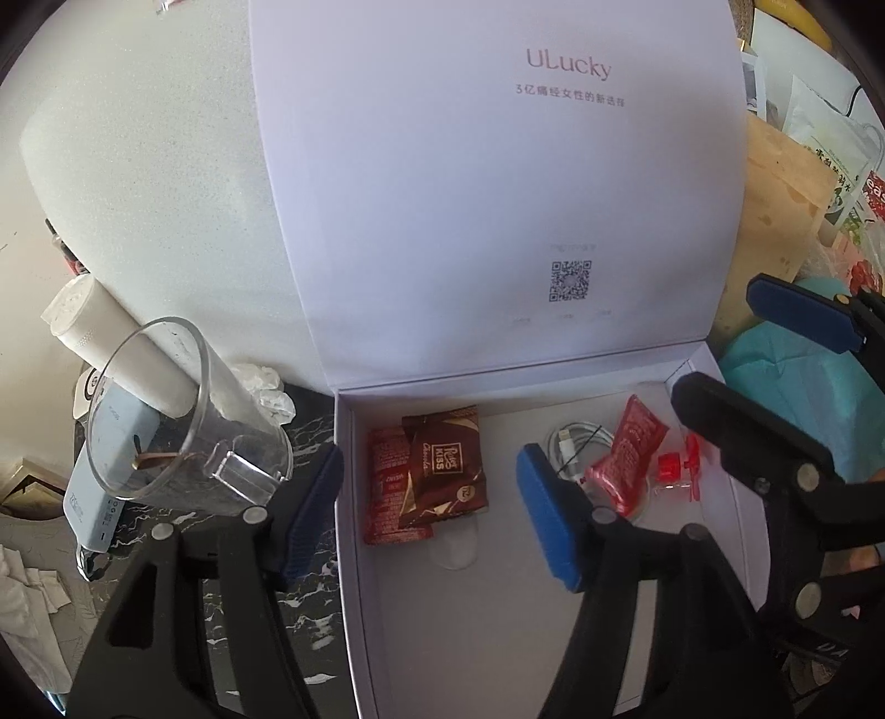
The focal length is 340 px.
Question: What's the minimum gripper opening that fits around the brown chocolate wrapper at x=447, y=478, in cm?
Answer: approximately 3.6 centimetres

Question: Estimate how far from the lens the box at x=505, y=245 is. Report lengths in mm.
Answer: approximately 123 millimetres

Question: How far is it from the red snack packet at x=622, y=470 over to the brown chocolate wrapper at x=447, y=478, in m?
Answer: approximately 0.099 metres

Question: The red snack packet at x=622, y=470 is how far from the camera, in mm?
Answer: approximately 160 millimetres

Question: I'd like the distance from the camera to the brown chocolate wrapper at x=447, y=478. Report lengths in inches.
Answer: approximately 6.1 inches

